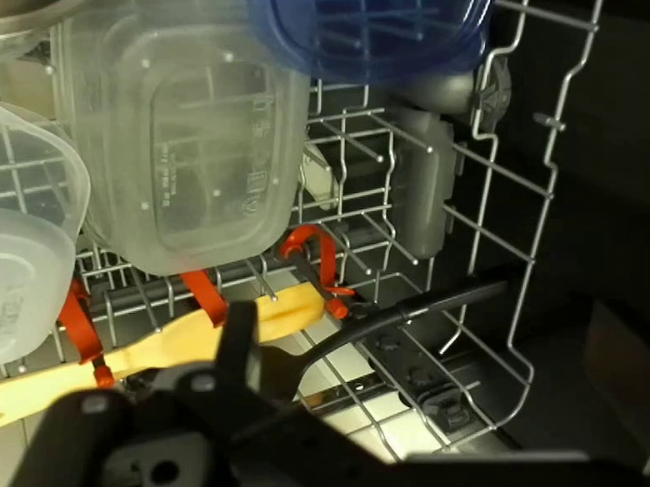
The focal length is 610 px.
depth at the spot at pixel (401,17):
35.2 centimeters.
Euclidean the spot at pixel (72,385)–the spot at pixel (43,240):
14.8 centimeters.
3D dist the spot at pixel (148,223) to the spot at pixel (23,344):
10.4 centimeters.
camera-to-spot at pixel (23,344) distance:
36.0 centimeters.
